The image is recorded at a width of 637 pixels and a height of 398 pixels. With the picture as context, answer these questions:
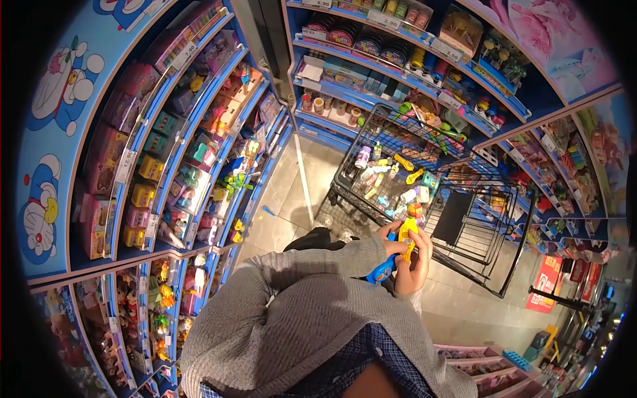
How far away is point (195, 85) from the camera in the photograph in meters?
0.504

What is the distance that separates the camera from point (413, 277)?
332 mm

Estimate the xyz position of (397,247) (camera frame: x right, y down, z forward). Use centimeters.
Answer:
(11.9, 8.4, 34.5)

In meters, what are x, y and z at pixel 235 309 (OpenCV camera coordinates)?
(-0.115, 0.132, 0.202)

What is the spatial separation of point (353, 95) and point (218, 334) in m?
0.941

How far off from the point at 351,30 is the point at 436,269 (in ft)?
5.612

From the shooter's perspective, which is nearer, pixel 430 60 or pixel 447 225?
pixel 430 60

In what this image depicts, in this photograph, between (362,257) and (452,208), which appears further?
(452,208)

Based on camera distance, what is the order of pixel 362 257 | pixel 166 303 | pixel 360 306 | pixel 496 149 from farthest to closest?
pixel 496 149 > pixel 166 303 > pixel 362 257 > pixel 360 306

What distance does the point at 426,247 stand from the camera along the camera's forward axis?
1.115 ft

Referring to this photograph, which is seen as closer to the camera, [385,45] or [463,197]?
[385,45]

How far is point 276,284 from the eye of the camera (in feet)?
1.163

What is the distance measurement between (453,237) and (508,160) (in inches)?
24.02

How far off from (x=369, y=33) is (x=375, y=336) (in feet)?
2.787

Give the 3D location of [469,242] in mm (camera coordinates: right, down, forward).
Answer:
(598, 180, 720)

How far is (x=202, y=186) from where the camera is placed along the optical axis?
30.06 inches

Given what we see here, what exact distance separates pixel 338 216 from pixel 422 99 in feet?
3.111

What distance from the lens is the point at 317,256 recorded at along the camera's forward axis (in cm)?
35.6

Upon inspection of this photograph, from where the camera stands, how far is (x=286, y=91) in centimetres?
147.4

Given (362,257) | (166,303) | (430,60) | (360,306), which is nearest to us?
(360,306)

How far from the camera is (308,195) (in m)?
1.446

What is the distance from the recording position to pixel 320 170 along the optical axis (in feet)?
4.748

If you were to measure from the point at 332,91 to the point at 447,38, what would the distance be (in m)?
0.578
